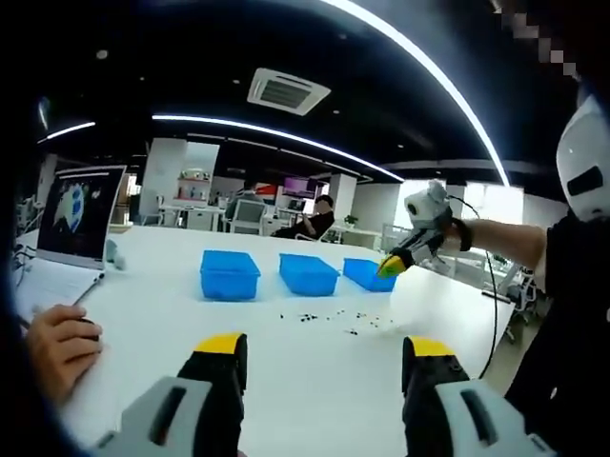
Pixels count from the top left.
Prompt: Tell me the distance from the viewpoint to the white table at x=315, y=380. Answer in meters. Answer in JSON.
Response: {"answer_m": 0.20}

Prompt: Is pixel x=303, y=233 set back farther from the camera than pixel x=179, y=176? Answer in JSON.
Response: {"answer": false}

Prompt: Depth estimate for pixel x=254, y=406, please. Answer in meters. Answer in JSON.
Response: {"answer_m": 0.14}

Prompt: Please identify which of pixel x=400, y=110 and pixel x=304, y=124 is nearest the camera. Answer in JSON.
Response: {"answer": "pixel x=400, y=110"}

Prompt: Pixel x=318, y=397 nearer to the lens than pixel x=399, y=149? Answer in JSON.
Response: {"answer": true}

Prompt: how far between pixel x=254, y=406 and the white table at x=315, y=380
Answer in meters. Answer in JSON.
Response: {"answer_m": 0.08}

